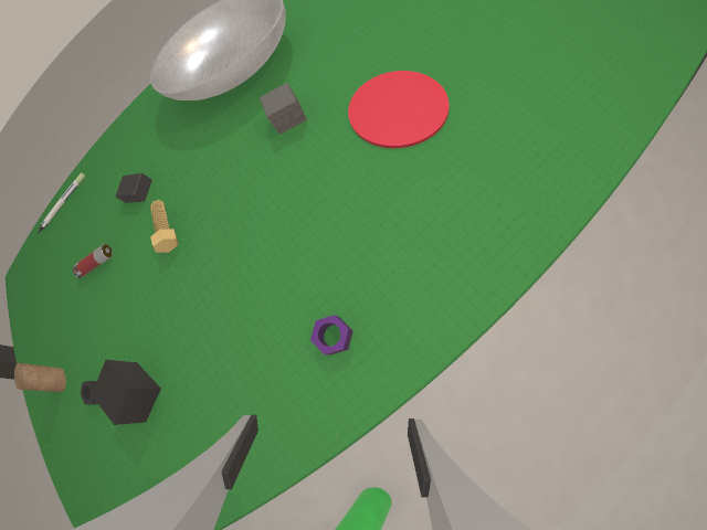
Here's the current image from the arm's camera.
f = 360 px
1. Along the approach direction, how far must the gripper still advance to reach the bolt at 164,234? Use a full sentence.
In the gripper's forward direction, the gap from the tips to the bolt at 164,234 measures 17.6cm.
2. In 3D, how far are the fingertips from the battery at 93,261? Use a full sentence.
The distance from the fingertips to the battery at 93,261 is 36.3cm.
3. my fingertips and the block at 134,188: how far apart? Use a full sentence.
Distance from the claw tips to the block at 134,188 is estimated at 35.0cm.
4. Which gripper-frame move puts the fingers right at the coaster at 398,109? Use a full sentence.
In the end effector's own frame, reaching the coaster at 398,109 takes a move of 4.8cm right, 18.6cm up and 18.8cm forward.
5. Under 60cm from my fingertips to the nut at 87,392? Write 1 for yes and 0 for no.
1
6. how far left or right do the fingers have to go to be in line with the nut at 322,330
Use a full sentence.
The sideways correction needed to align the end effector with the nut at 322,330 is 1.5cm left.
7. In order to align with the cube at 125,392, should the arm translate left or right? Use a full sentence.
Relative to the gripper, the cube at 125,392 is on the left.
